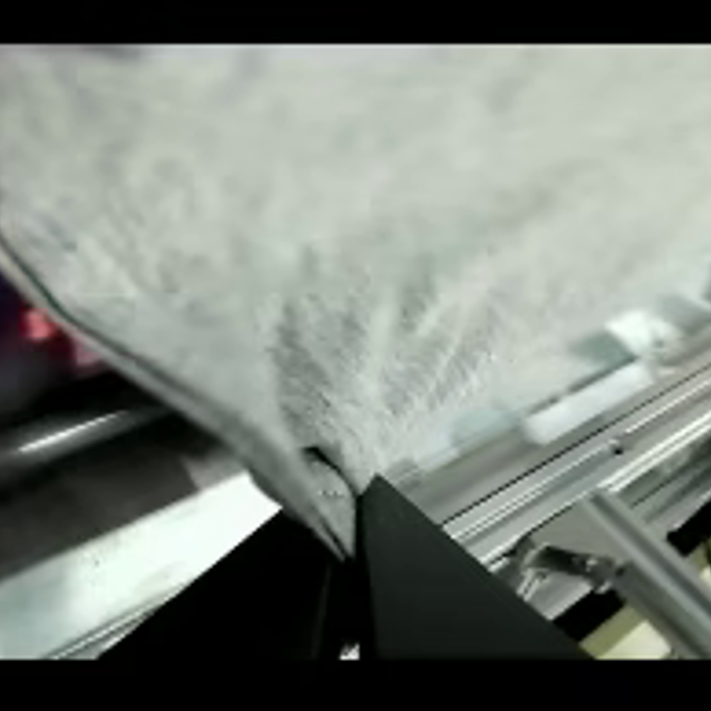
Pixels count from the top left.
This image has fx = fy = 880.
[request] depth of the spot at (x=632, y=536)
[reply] 34.0 centimetres
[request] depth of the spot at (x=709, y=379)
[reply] 40.6 centimetres
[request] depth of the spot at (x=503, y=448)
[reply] 30.6 centimetres
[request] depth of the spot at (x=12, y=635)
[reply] 18.1 centimetres
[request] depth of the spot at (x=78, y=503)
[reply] 17.4 centimetres
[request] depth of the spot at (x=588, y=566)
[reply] 33.2 centimetres
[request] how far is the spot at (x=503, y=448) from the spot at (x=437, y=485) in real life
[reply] 3.1 centimetres
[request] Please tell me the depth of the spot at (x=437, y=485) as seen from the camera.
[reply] 29.0 centimetres
